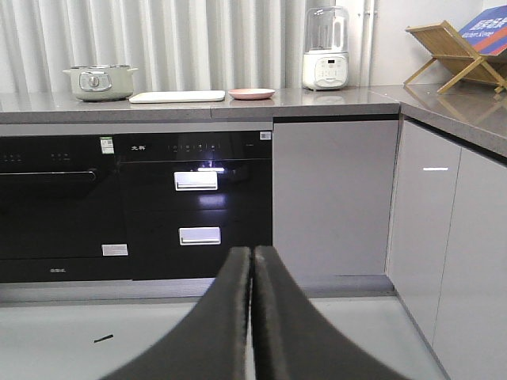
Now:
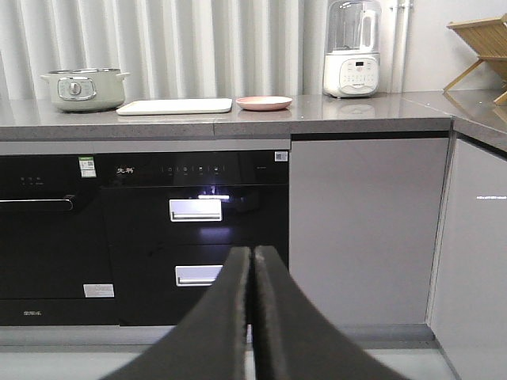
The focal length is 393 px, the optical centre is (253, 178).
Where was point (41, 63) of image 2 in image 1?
[56, 61]
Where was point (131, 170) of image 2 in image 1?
[143, 148]
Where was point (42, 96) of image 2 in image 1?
[58, 89]
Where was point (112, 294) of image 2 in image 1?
[126, 253]
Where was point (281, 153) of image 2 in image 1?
[265, 133]
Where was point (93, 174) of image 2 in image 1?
[112, 151]
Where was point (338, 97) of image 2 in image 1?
[314, 90]
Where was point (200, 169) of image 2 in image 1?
[200, 146]
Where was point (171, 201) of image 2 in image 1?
[176, 173]
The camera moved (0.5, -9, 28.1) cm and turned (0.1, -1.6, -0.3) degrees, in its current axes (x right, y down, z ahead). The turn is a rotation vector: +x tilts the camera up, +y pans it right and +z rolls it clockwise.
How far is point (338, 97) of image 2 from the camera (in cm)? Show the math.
In image 1: (314, 90)
Lens distortion: small
With the camera's turn undone = (314, 90) rotated by (-0.1, 1.6, 0.3) degrees = (326, 91)
Shift in x = 326 - 338 = -12 px
Pixels from centre = 326 - 253 = 73 px
Depth = (focal length × move right - pixels from centre × move ahead) / shift = (393 × 0.5 - 73 × 28.1) / (-12) = (196.5 - 2051.3) / (-12) = -1854.8 / (-12) = 154.6 cm
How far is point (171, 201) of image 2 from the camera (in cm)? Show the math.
In image 1: (176, 173)
Lens distortion: small
With the camera's turn undone = (176, 173) rotated by (-0.1, 1.6, 0.3) degrees = (187, 173)
Shift in y = 173 - 201 = -28 px
Pixels from centre = 173 - 178 = -5 px
Depth = (focal length × move down - pixels from centre × move ahead) / shift = (393 × (-9) - (-5) × 28.1) / (-28) = (-3537 - (-140.5)) / (-28) = -3396.5 / (-28) = 121.3 cm
